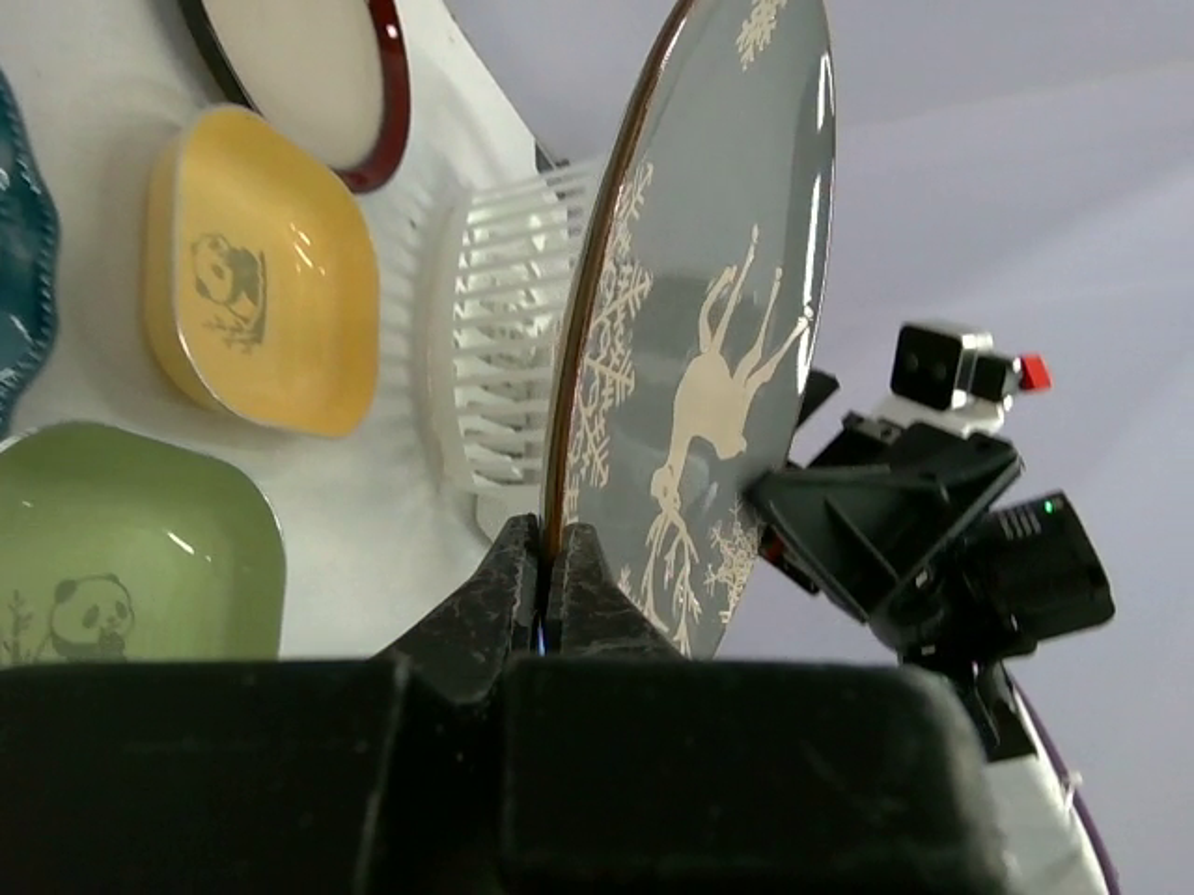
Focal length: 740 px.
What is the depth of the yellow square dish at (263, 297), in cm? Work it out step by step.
True size ≈ 14.4 cm
Edge pixels: (261, 118), (261, 424)
Apparent size = 424 - 118 = 306 px
Distance = focal length × true size / apparent size = 740 × 14.4 / 306 = 34.8 cm
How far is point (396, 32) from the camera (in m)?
0.50
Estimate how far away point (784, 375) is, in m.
0.27
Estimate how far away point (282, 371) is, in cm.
38.5
